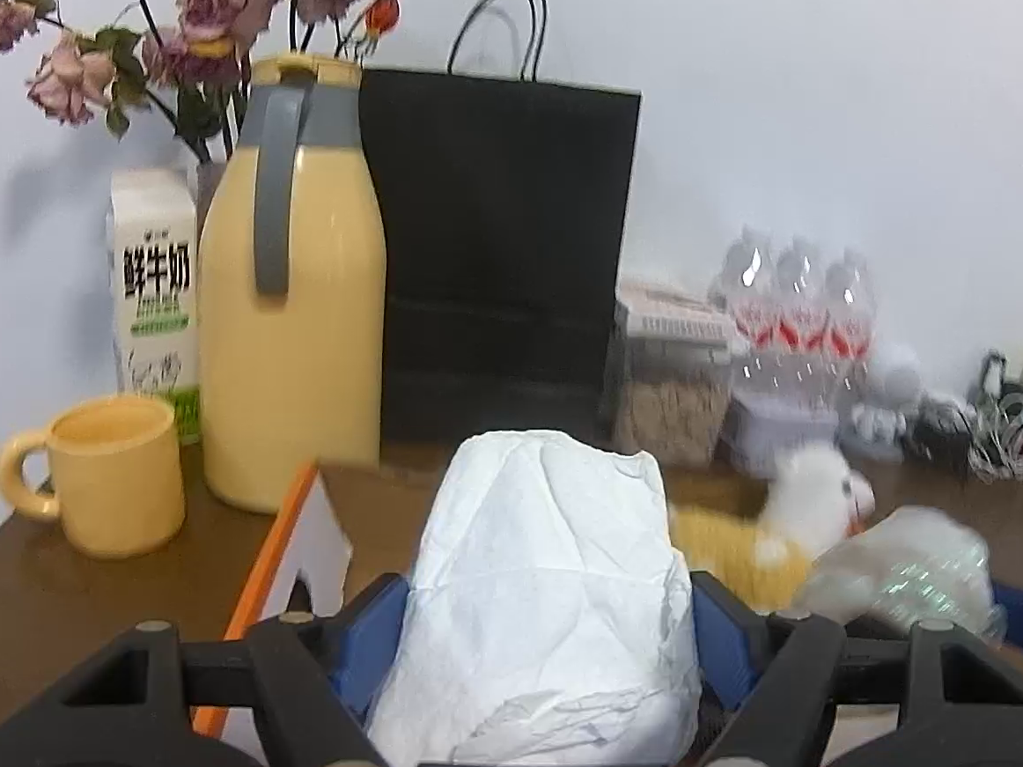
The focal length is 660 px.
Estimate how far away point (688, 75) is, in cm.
59.7
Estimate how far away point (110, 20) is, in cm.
49.2
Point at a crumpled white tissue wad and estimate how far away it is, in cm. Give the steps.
Pixel: (547, 593)
Opposite edges: (406, 610), (690, 590)
Span in the image = √((690 - 406)² + (610 - 590)²) = 285 px
Actual span ≈ 6.2 cm
Depth = focal length · actual span / span in the image = 660 · 6.2 / 285 = 14.4 cm
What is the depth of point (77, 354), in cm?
62.1
